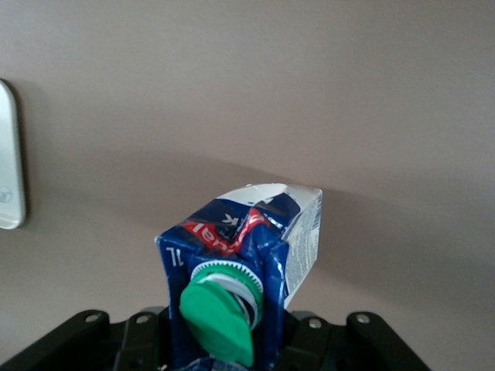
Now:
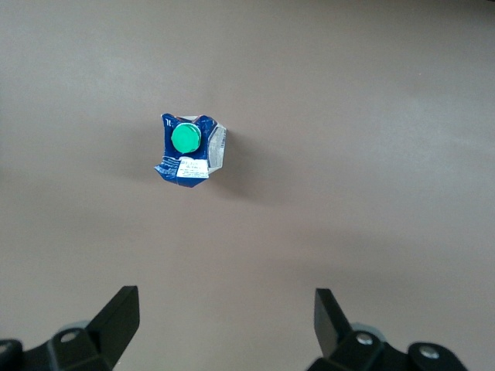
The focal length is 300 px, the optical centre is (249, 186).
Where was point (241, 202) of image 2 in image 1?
[374, 289]
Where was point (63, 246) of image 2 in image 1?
[127, 306]
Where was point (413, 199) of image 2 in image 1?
out of view
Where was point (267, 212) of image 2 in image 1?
[418, 310]
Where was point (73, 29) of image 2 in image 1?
[130, 18]
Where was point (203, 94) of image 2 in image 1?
[325, 117]
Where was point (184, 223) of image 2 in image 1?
hidden
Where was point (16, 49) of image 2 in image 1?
[64, 53]
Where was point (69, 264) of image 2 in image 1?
hidden
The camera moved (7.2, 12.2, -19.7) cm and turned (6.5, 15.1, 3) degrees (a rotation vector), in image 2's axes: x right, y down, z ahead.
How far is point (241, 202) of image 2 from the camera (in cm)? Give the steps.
In image 1: (374, 289)
Lens distortion: small
Corrected for the turn = (374, 289) rotated by (-6.5, -15.1, -3) degrees = (298, 315)
Parallax in y = 315 - 202 = 113 px
Pixels from centre = 315 - 186 = 129 px
Depth = (focal length * move down - pixels from centre * move ahead) / parallax = (300 * 12.2 - 129 * (-19.7)) / 113 = (3660 - (-2541.3)) / 113 = 6201.3 / 113 = 54.9 cm
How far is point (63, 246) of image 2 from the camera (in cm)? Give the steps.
In image 1: (127, 306)
Lens distortion: small
Corrected for the turn = (127, 306) rotated by (-6.5, -15.1, -3) degrees = (19, 382)
Parallax in y = 382 - 246 = 136 px
Pixels from centre = 382 - 186 = 196 px
Depth = (focal length * move down - pixels from centre * move ahead) / parallax = (300 * 12.2 - 196 * (-19.7)) / 136 = (3660 - (-3861.2)) / 136 = 7521.2 / 136 = 55.3 cm
